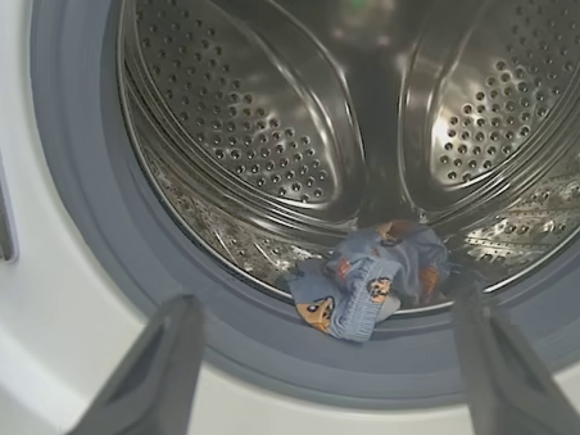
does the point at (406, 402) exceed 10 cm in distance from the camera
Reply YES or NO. YES
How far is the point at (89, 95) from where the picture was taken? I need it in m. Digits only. 0.271
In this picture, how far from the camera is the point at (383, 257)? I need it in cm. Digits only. 38.2
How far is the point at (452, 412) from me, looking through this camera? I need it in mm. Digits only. 365
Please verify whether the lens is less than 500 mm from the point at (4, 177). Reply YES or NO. YES
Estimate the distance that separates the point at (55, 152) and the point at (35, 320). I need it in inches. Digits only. 3.7
